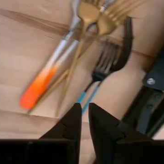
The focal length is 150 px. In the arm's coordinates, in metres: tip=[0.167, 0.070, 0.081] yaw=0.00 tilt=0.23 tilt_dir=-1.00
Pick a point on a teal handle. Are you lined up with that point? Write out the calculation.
Teal handle: at (103, 63)
Going straight down, the gripper lands at: (71, 57)
Offset right in the image ~ 0.044 m
Offset up in the image ~ -0.011 m
Image right, in the arm's axes = (cos(yaw), sin(yaw)) = (cos(0.00), sin(0.00)) = (1.000, 0.000)
Image up, in the arm's axes = (-sin(yaw), cos(yaw)) = (0.000, 1.000)
Move = offset right * image right + offset up * image up = 0.044 * (1.000, 0.000) + (-0.011) * (0.000, 1.000) = (0.044, -0.011) m
New position = tip + move = (0.167, 0.070) + (0.044, -0.011) = (0.211, 0.059) m
Distance to move = sqrt(0.044**2 + (-0.011)**2) = 0.045 m
Lined up (within 0.02 m)? 0.045 >= 0.02, so no
